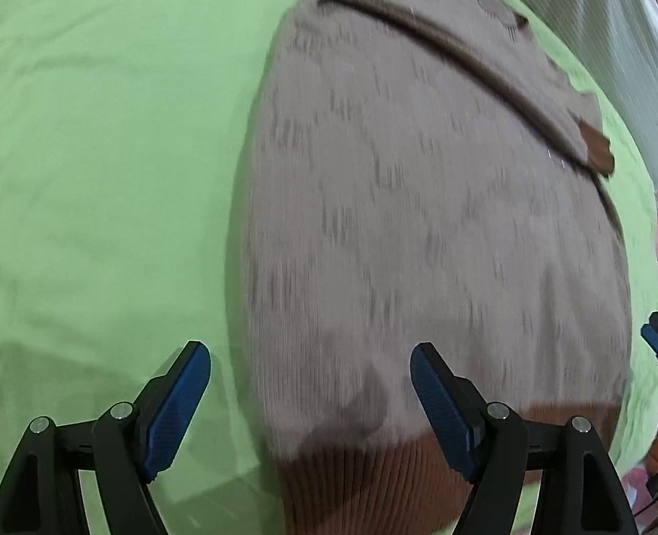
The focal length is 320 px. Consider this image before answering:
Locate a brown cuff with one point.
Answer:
(597, 150)

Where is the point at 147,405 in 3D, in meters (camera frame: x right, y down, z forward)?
(-0.048, 0.037, 0.069)

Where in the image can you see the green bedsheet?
(74, 163)

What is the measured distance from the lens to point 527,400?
184mm

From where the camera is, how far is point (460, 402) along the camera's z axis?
7.7cm

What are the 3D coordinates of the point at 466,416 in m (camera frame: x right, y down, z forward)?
(0.037, 0.039, 0.072)

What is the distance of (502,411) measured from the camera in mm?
70

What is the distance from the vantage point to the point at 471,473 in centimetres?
6.0

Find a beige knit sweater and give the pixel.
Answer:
(420, 204)

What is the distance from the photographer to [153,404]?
0.228ft

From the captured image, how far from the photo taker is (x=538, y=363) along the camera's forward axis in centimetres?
19.0

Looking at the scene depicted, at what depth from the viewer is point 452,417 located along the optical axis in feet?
0.252

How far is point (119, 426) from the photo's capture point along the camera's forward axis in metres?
0.058
